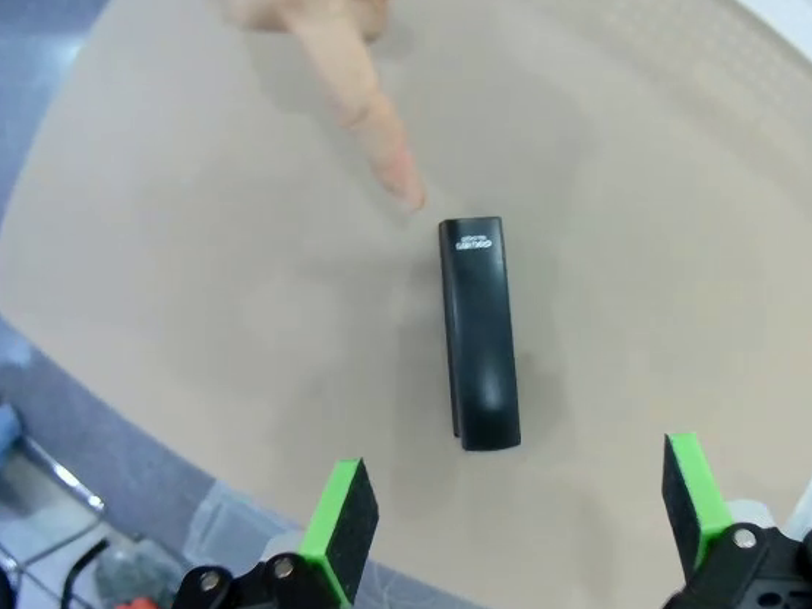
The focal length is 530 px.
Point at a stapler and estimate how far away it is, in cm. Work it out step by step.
Location: (482, 335)
Opposite edges: (469, 219), (488, 451)
Size in pixels = √((488 - 469)² + (451 - 219)²) = 233 px
Physical size ≈ 11.0 cm
Depth = focal length × physical size / size in pixels = 530 × 11.0 / 233 = 25.0 cm
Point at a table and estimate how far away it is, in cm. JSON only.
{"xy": [697, 245], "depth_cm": 29.7}
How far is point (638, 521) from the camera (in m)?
0.31
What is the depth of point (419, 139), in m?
0.28
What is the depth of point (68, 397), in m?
1.16
